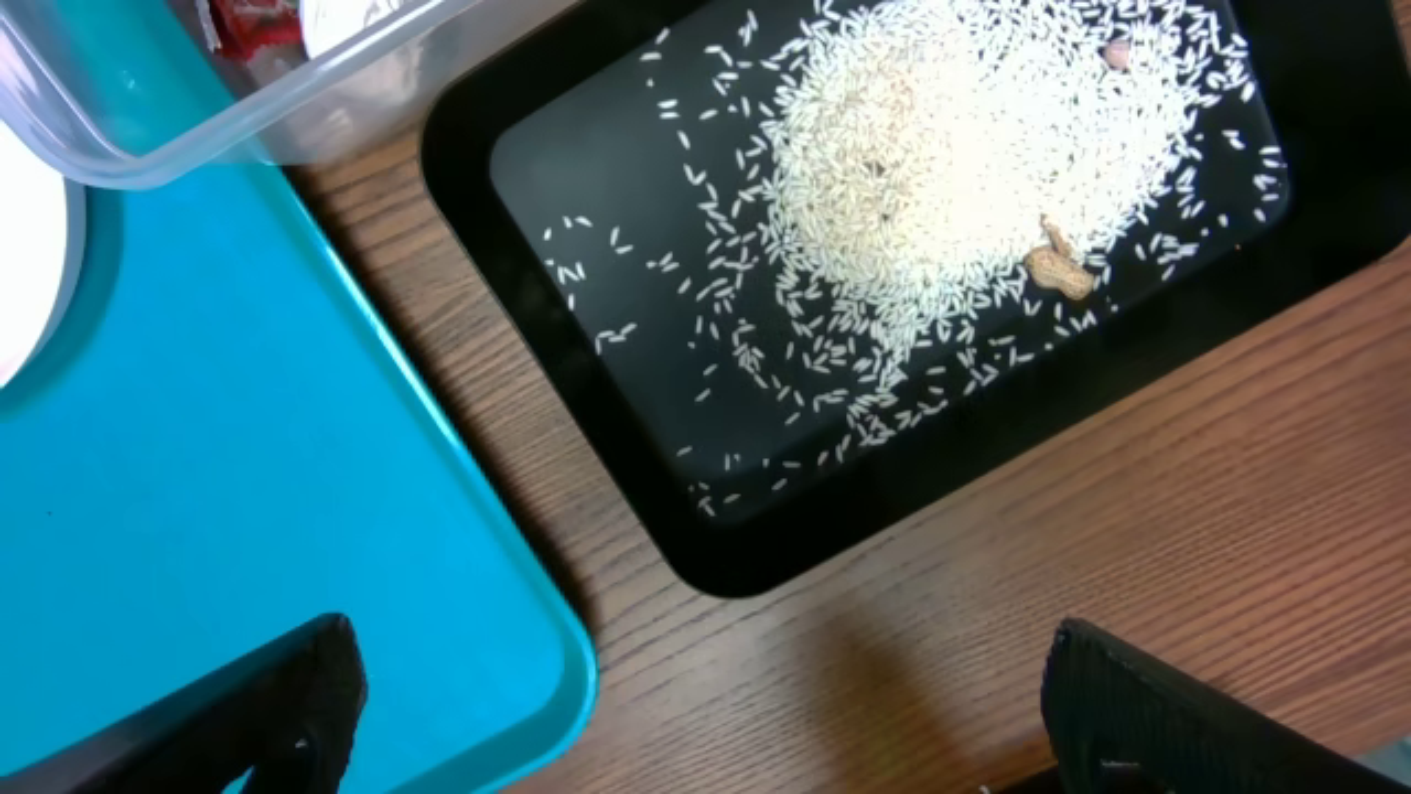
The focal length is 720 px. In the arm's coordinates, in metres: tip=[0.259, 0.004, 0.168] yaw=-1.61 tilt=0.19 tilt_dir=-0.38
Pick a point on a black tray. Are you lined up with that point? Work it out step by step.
Black tray: at (1326, 47)
Going straight down, the gripper lands at: (670, 374)
Offset right in the picture ≈ 0.209 m
Offset up in the picture ≈ 0.110 m
Picture right, in the arm's axes = (cos(yaw), sin(yaw)) = (cos(-1.61), sin(-1.61)) = (-0.039, -0.999)
Picture up, in the arm's axes = (-sin(yaw), cos(yaw)) = (0.999, -0.039)
Move = offset right * picture right + offset up * picture up = 0.209 * (-0.039, -0.999) + 0.110 * (0.999, -0.039) = (0.102, -0.213) m
Goal = tip + move = (0.259, 0.004) + (0.102, -0.213) = (0.361, -0.209) m
Length of the move = sqrt(0.102^2 + (-0.213)^2) = 0.236 m
Lined up (within 0.02 m)? 0.236 >= 0.02, so no
